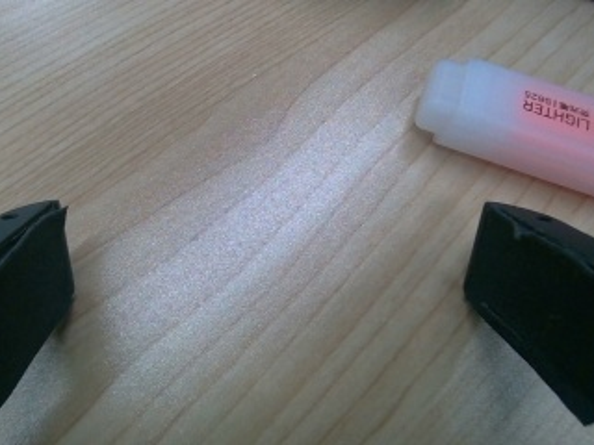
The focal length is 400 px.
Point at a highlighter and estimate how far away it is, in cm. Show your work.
Position in the image: (531, 125)
Edge pixels: (522, 171), (550, 85)
Apparent span = √((550 − 522)² + (171 − 85)²) = 90 px
True span ≈ 2.3 cm
Depth = focal length × true span / apparent span = 400 × 2.3 / 90 = 10.2 cm
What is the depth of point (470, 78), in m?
0.10
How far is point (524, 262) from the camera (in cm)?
7.2
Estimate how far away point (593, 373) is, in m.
0.06
